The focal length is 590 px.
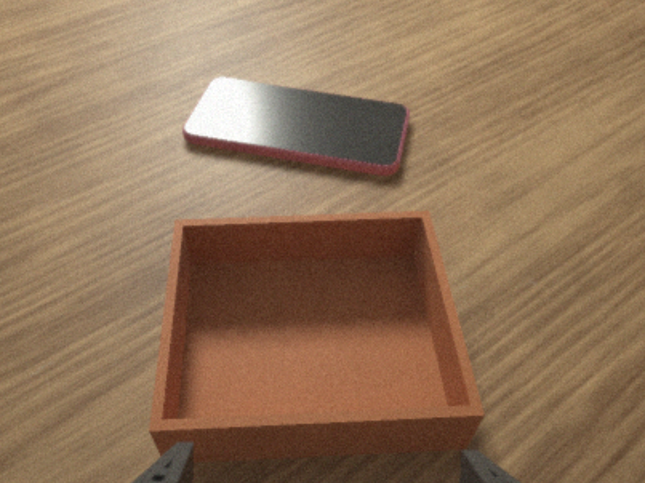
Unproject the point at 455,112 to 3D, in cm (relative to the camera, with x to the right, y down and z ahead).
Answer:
(9.2, -8.9, 41.1)

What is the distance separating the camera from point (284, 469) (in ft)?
0.808

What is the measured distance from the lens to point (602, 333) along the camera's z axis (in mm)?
296

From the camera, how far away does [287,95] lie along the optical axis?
40.6cm

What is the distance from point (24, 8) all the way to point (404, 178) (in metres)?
0.368

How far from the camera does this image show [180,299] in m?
0.273

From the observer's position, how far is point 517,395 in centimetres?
27.2

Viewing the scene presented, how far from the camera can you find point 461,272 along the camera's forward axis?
0.319 metres

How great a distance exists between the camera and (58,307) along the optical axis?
0.295 meters

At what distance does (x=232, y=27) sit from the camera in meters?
0.480

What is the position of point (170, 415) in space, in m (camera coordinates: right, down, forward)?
(-0.063, 0.072, 0.240)
